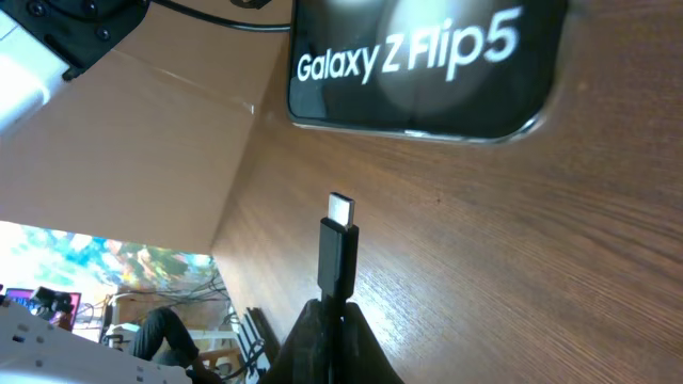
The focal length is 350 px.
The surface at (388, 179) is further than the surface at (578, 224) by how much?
approximately 17.4 centimetres
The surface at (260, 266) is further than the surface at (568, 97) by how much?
approximately 37.1 centimetres
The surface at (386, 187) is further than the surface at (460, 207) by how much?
approximately 9.1 centimetres
